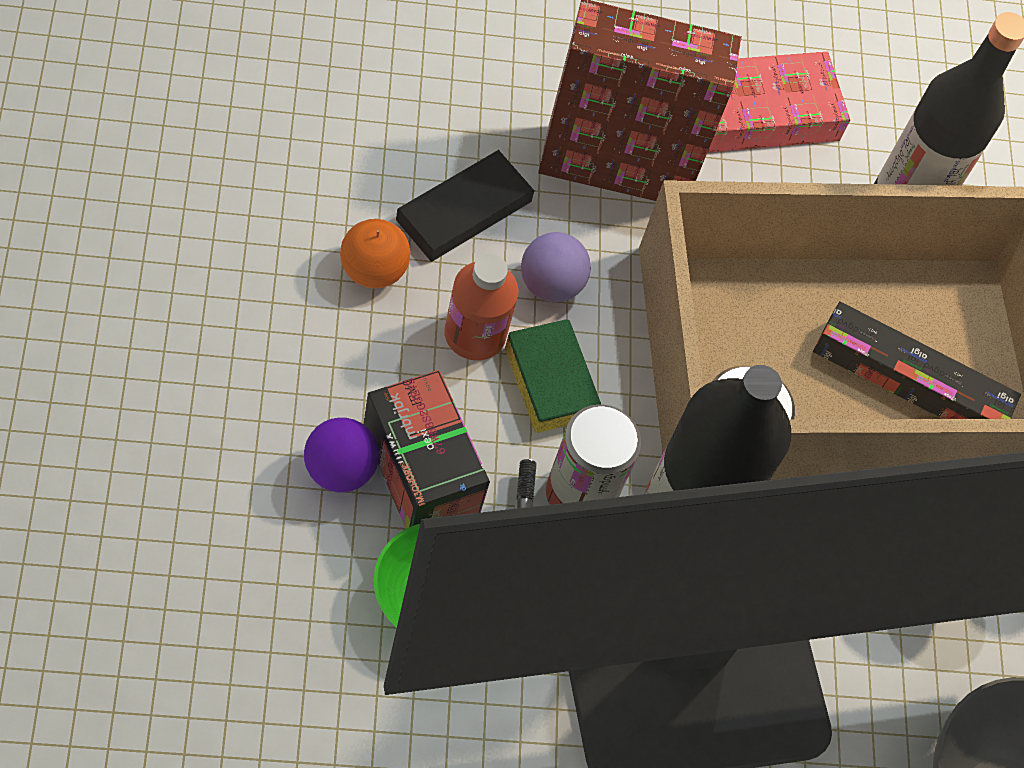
Q: 400 cm — is the can at pixel (594,456) closer than that to the camera? Return a boolean.
A: true
Q: How far off is the sponge at pixel (550,373) from whoever took this picture? [cm] Reply in plain English.
A: It's about 168 cm away.
Q: Based on this photo, what's the distance between the sponge at pixel (550,373) and pixel (834,530)? [cm] Reply in plain English.
A: The distance is about 45 cm.
Q: How much is the distance from the can at pixel (594,456) to the box at pixel (425,450)? [cm] Reply in plain English.
A: 15 cm or so.
Q: Please give distance of pixel (48,537) from pixel (486,674). [cm] Reply in plain English.
A: Best guess: 41 cm.
